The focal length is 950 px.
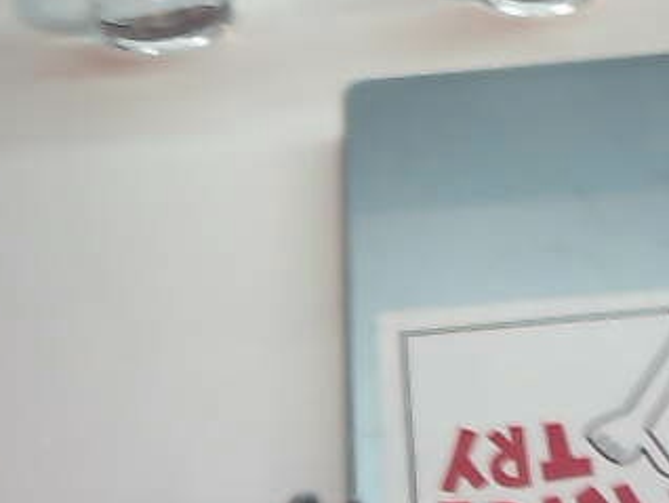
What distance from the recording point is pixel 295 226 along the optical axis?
1.115ft

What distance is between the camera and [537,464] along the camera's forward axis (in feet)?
0.757

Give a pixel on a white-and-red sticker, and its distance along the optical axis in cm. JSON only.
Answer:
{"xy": [573, 457], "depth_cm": 23.0}

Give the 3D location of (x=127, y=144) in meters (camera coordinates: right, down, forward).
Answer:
(-0.083, -0.044, 0.393)

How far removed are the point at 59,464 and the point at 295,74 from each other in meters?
0.207

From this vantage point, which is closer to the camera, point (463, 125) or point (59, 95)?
point (463, 125)

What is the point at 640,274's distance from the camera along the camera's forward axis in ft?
0.894

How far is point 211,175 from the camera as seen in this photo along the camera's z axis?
1.213 ft

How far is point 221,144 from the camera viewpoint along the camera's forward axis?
386 millimetres

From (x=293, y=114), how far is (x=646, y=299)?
0.599 ft

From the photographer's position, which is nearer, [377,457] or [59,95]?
[377,457]

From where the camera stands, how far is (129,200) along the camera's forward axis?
0.362 m

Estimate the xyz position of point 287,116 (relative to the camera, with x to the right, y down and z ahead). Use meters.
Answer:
(-0.020, -0.056, 0.396)

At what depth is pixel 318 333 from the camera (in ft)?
0.980

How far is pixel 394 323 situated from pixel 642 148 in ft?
0.376

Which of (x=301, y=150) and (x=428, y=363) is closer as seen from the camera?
(x=428, y=363)

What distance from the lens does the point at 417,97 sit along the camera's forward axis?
359mm

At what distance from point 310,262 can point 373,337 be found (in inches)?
2.45
